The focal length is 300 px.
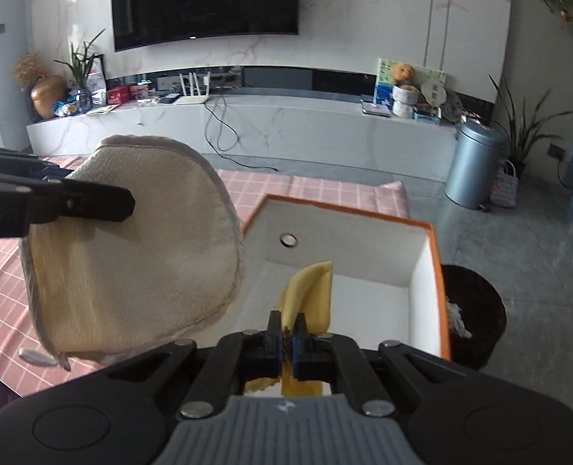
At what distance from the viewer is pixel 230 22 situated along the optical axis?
54.71 inches

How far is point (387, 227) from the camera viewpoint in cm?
36.4

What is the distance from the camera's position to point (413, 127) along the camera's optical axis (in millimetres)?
1430

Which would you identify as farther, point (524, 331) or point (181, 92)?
point (181, 92)

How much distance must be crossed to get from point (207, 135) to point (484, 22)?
1.756m

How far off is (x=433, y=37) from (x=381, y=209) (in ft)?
4.644

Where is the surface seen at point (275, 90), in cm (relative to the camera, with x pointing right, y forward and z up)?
(-6.8, 170.1, 84.5)

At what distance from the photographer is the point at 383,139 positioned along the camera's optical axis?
151.0 cm

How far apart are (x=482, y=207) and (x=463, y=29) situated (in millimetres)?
1015

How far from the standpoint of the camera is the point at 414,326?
0.335m

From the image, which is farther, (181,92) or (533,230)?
(181,92)

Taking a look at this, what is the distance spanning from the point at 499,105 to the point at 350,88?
0.930m

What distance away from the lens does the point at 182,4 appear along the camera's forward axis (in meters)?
1.339

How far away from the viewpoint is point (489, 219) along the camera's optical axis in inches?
51.46

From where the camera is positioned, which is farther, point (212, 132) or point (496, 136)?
point (212, 132)

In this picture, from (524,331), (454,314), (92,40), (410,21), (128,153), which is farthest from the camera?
(92,40)

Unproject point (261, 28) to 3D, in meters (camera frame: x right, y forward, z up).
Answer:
(-0.136, 1.392, 1.099)

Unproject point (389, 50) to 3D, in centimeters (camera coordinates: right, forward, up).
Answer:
(56.3, 142.2, 101.4)

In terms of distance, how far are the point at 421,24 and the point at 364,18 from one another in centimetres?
31.7

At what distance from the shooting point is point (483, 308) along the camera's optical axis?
0.646 meters

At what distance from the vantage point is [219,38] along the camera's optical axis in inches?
60.87

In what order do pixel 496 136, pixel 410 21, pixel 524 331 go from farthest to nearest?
1. pixel 410 21
2. pixel 496 136
3. pixel 524 331

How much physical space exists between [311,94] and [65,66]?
195.9cm
